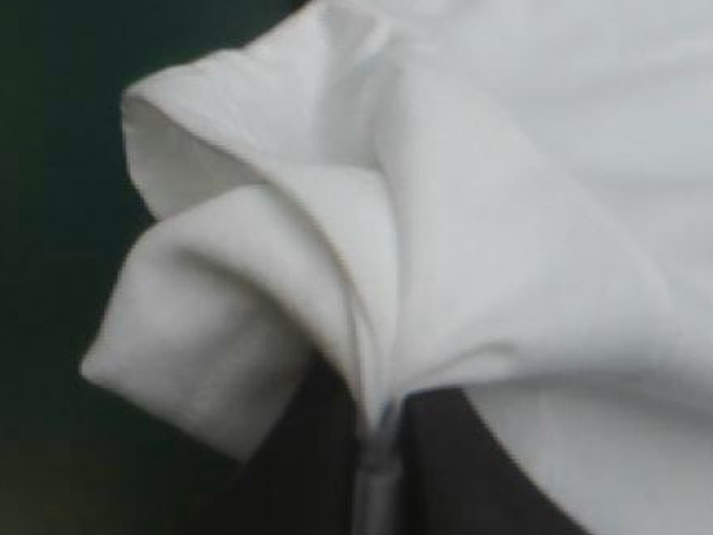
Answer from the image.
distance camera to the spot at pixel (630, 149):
23.7 cm.
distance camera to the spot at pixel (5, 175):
28.4 cm.
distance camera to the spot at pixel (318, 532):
7.4 cm.
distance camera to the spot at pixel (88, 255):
27.9 cm.
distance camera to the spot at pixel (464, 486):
8.1 cm.
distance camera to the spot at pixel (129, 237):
28.0 cm.
